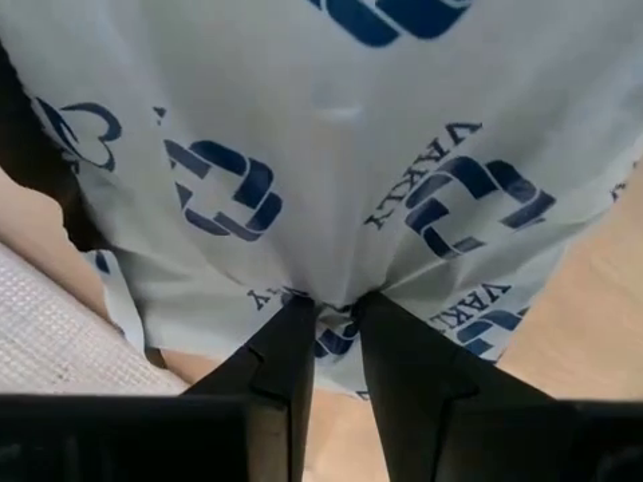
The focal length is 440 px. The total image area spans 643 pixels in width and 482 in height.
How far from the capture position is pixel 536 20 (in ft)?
0.262

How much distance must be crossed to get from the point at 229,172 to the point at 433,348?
58 millimetres

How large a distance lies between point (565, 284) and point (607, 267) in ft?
0.035

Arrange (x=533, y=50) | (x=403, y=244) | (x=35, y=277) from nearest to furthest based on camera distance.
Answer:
1. (x=533, y=50)
2. (x=403, y=244)
3. (x=35, y=277)

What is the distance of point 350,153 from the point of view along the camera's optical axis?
3.55 inches

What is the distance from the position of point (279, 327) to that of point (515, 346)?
86mm

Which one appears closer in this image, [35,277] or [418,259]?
[418,259]

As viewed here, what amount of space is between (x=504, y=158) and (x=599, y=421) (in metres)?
0.067

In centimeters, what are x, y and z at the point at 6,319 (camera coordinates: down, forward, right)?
(3.4, 18.0, -13.8)

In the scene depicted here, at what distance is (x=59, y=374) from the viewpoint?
179 millimetres

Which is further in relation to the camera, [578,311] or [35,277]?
[35,277]

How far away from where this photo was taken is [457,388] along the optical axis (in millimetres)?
64

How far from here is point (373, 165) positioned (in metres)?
0.092

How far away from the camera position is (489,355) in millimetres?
127

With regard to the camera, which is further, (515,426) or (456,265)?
(456,265)

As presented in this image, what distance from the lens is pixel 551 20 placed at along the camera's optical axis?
0.261 feet

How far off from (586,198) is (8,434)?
0.106 m

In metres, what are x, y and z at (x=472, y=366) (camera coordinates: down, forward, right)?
(0.020, 0.071, 0.024)

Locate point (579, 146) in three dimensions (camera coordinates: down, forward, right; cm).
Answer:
(-1.9, 9.0, 5.2)

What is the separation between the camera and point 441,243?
102 mm

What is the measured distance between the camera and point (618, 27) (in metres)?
0.078

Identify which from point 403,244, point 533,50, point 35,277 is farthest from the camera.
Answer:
point 35,277

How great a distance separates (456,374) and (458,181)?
4.3 cm
